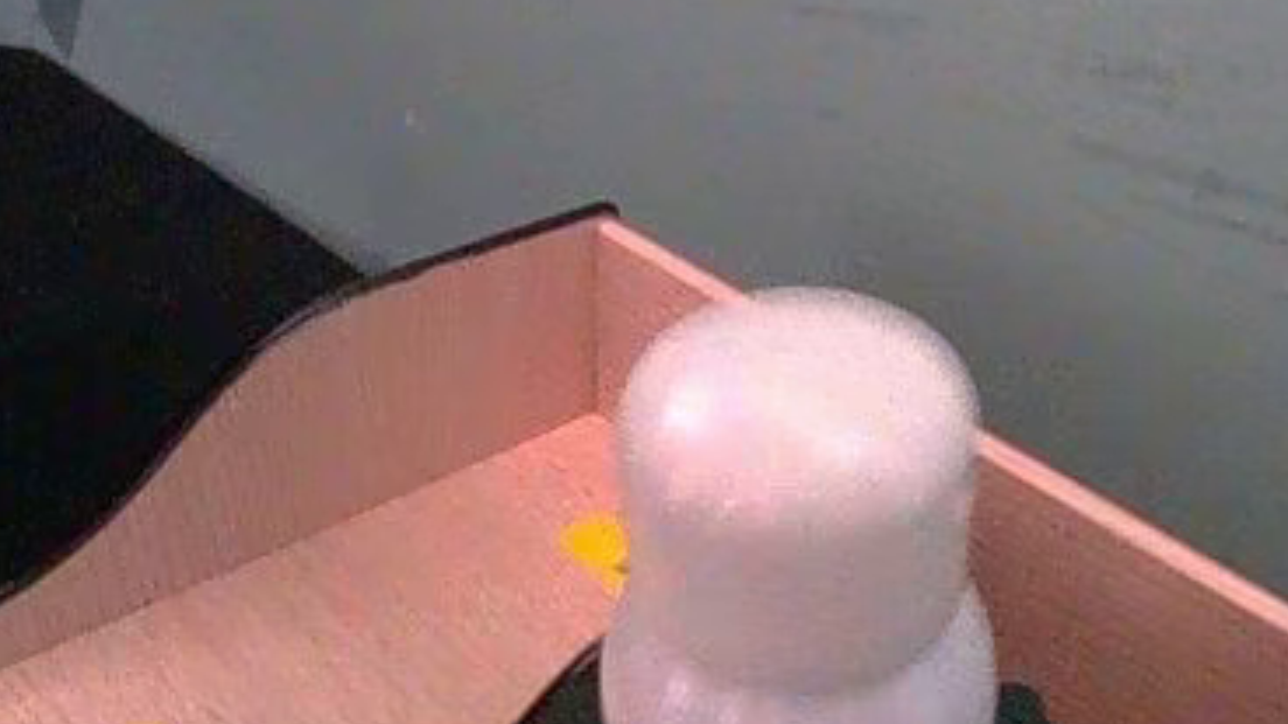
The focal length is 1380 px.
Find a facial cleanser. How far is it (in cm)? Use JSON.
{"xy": [796, 648], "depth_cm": 11.8}
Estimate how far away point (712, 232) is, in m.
0.422
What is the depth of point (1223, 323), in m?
0.306
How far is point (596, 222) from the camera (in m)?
0.324
